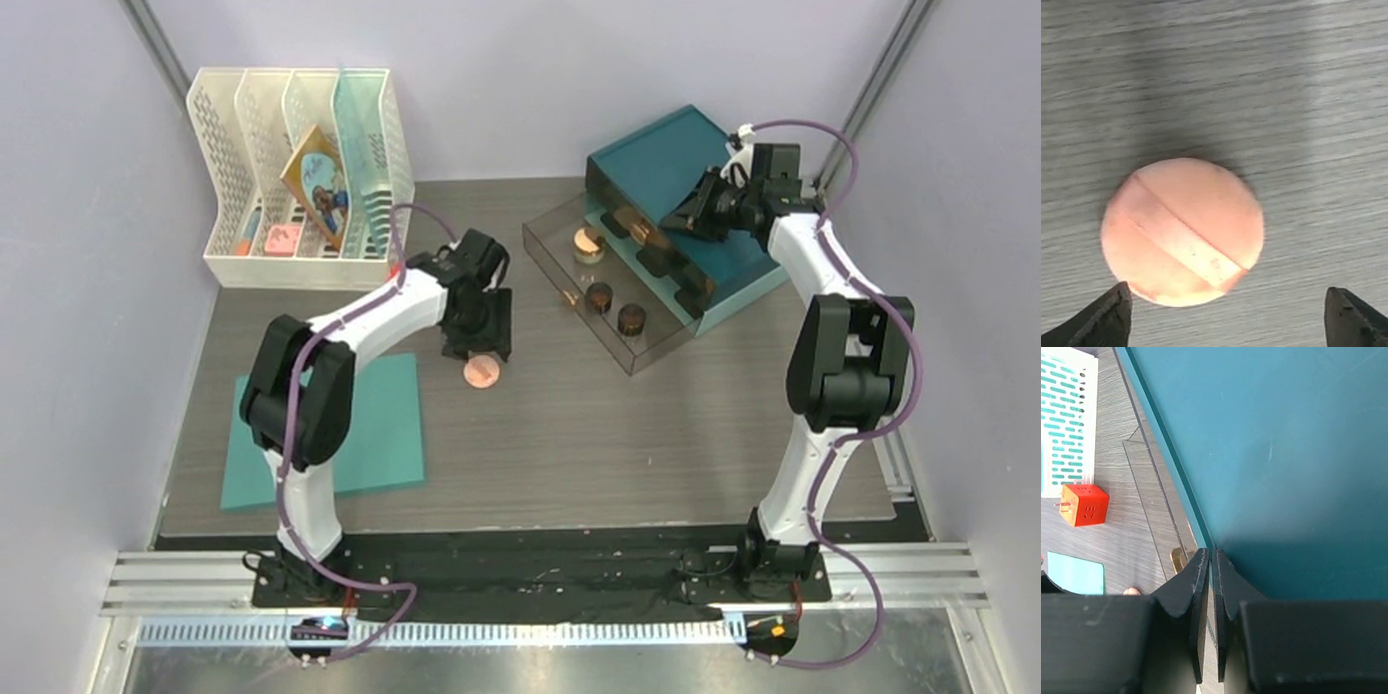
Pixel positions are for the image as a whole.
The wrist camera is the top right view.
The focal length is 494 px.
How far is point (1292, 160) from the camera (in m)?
0.18
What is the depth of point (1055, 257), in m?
0.18
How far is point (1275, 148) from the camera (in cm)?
17.4
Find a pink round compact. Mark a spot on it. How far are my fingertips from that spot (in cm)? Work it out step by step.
Where the fingertips would meet: at (1232, 293), depth ≈ 14.9 cm
Pink round compact: at (1183, 232), depth ≈ 17.0 cm
Ahead = object depth − fingertip depth = 17.0 − 14.9 = 2.1 cm
Right of the fingertips ≈ -1.8 cm
Down from the fingertips ≈ -1.9 cm
Total distance = √(ahead² + right² + down²) = √(2.1² + (-1.8)² + (-1.9)²) = 3.4 cm
